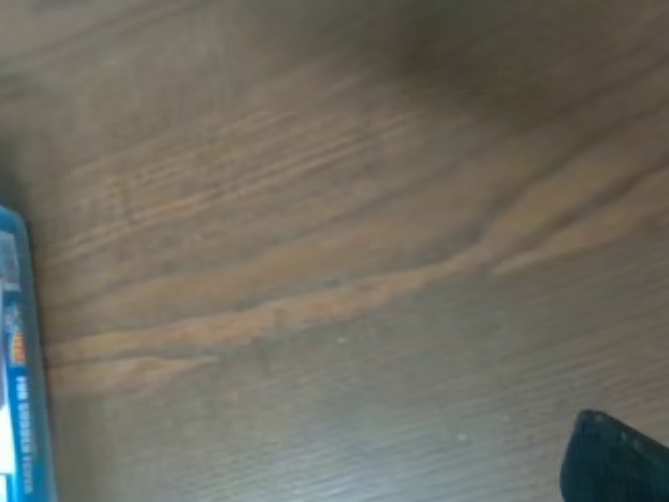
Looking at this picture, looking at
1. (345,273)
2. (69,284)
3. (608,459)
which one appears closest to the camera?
(608,459)

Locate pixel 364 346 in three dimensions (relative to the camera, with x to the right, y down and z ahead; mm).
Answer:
(13, 45, 330)

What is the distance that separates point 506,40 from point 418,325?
5.74 inches

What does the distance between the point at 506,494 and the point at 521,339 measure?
68mm

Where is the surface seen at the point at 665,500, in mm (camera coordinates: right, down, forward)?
(36, 27, 81)

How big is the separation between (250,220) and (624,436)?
27.2 centimetres

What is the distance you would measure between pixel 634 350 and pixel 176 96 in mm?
257

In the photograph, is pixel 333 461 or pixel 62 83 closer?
pixel 333 461

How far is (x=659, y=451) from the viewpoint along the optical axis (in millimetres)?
87

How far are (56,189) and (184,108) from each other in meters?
0.089

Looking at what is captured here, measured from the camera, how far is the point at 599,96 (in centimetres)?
32.9

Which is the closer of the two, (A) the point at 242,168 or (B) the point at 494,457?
(B) the point at 494,457

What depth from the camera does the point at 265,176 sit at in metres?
0.350

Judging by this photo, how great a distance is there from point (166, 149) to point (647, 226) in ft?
0.780

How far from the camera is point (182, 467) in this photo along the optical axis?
1.104ft

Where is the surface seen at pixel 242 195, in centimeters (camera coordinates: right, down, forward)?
(-4.9, -3.0, 35.1)

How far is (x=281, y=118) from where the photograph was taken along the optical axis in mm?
353

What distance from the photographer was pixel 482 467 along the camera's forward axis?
0.315 meters

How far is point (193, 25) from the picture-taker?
36.9 centimetres

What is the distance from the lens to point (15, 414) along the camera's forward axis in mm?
325

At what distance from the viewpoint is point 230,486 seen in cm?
33.2

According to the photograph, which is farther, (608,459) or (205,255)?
(205,255)

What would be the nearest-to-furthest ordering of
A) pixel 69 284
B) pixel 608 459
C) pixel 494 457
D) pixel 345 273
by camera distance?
pixel 608 459, pixel 494 457, pixel 345 273, pixel 69 284
